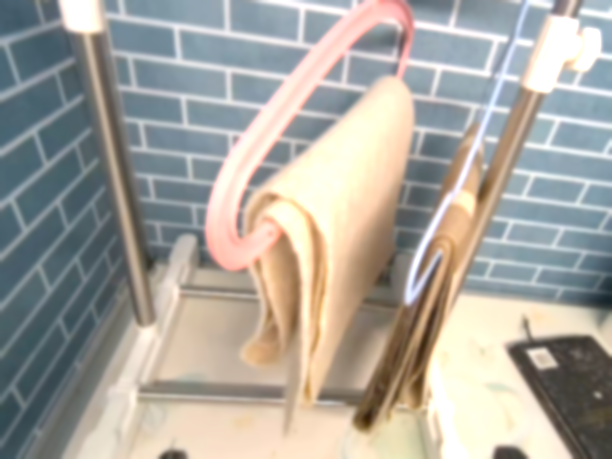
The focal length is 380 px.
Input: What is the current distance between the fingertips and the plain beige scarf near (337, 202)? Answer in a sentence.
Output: I estimate 179 mm.
